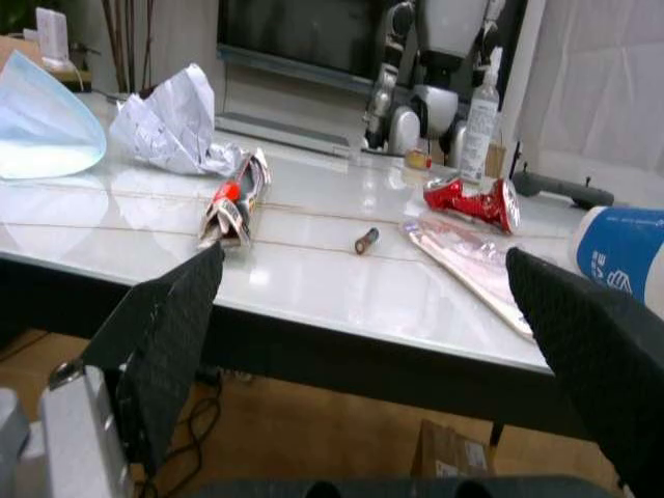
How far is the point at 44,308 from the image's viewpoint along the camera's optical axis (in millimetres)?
206

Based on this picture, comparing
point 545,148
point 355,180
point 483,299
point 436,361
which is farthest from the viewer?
point 545,148

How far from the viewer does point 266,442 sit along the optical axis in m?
1.123

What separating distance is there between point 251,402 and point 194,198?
1054mm

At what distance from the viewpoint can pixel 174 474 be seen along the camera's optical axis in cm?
97.3

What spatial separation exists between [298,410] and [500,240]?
103.3cm

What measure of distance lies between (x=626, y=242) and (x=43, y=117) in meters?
0.538

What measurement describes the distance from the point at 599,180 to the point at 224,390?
1.774 m

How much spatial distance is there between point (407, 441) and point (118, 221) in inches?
48.09

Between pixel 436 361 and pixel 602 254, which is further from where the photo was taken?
pixel 602 254

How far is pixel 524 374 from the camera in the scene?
20.5 centimetres

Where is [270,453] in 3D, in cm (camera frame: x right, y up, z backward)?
(-19.3, -49.9, -108.8)

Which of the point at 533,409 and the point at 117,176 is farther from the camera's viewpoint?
the point at 117,176

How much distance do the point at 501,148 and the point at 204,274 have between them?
97.96 inches

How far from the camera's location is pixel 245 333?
0.673ft

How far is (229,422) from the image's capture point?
115.4 cm

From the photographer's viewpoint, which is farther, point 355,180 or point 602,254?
point 355,180

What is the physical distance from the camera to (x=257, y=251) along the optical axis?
0.818 ft

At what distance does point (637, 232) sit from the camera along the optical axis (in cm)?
28.9

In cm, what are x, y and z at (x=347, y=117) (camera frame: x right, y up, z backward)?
(12.9, 72.5, -247.6)

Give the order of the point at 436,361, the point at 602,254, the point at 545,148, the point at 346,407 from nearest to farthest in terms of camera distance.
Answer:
1. the point at 436,361
2. the point at 602,254
3. the point at 346,407
4. the point at 545,148

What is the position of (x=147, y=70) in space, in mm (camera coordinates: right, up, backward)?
(-1256, 927, -2305)

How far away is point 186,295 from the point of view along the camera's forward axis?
9.2 cm
